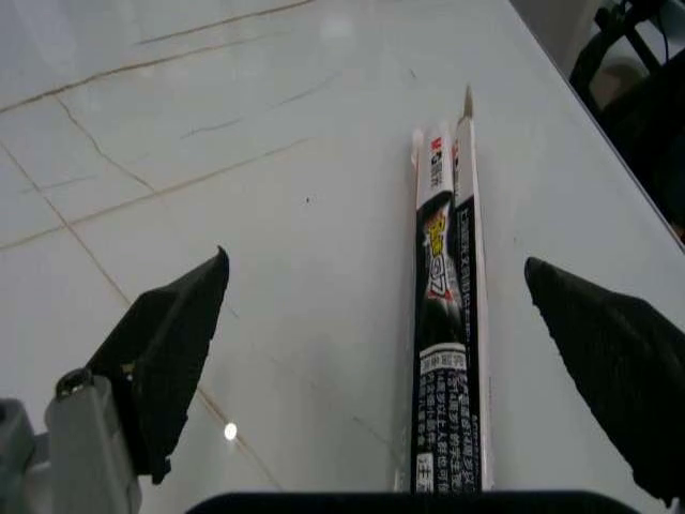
So how far away from us is the spot at (177, 205) in this picture? The depth is 212 mm.
Camera-to-spot at (338, 75) range? About 273 mm.
Which is closer to the camera if you compare the spot at (77, 250) and the spot at (620, 483)? The spot at (620, 483) is in front.
In this picture, how far from the camera is the spot at (100, 144)? 241 mm, roughly.
Looking at this photo, is the spot at (189, 121) or the spot at (520, 407) farther from where the picture was taken? Looks like the spot at (189, 121).
